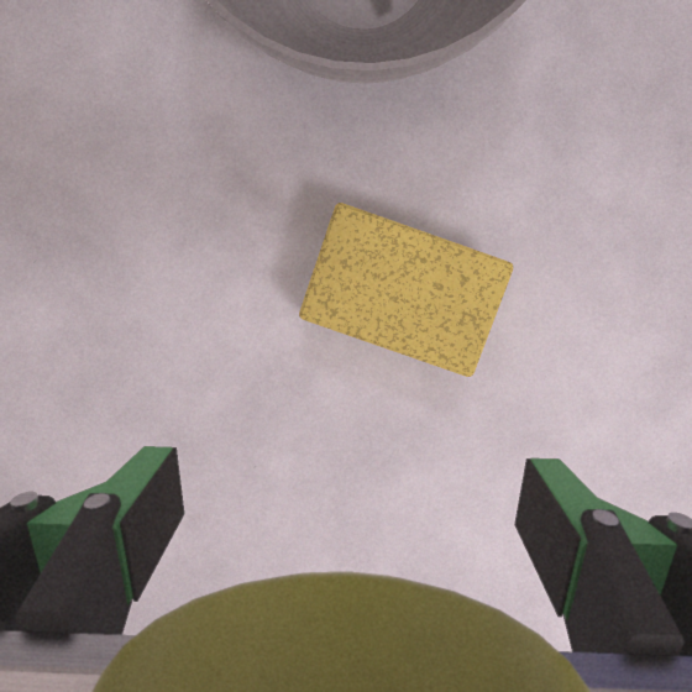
How far back from the lens is the spot at pixel (344, 356)? (Unit: mm) Answer in JSON.
=> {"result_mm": 261}
Using depth, how far is the sponge seen at (405, 289) from the spot at pixel (199, 335)? (Unit: mm) Answer in JSON.
=> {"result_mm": 125}
Range to the spot at pixel (372, 15)? (Unit: mm) Answer in JSON.
=> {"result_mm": 240}
What's the camera's distance to the spot at pixel (234, 423)? (Unit: mm) Answer in JSON.
=> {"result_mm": 265}
From the spot at pixel (399, 510), how far is the spot at pixel (628, 88)? (Unit: mm) Answer in JSON.
=> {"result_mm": 275}
